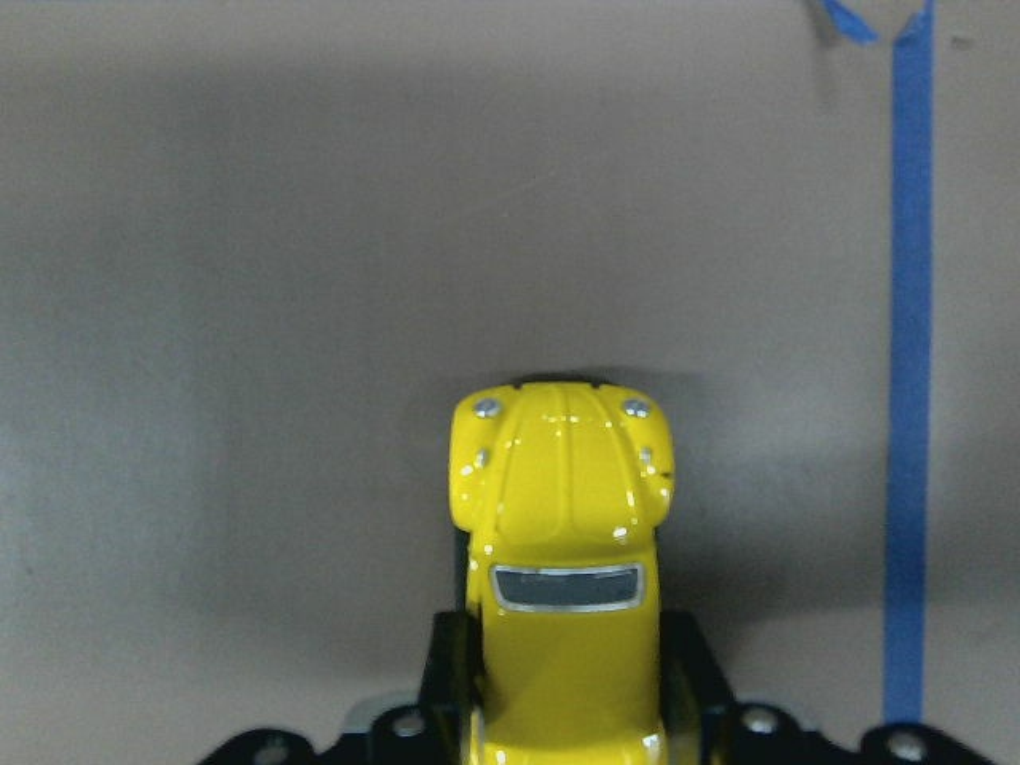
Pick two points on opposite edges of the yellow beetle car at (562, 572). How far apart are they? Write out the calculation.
Physical span ≈ 3.7 cm
Opposite edges: (467, 572), (657, 572)
Span in pixels = 657 − 467 = 190 px
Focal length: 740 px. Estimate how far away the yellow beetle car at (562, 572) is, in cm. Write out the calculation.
Distance from the camera = focal length × physical span / span in pixels = 740 × 3.7 / 190 = 14.4 cm
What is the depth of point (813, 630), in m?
0.185
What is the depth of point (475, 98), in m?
0.175
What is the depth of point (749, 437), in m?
0.182
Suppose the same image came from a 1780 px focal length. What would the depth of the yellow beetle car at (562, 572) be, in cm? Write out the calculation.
Distance from the camera = focal length × physical span / span in pixels = 1780 × 3.7 / 190 = 34.7 cm
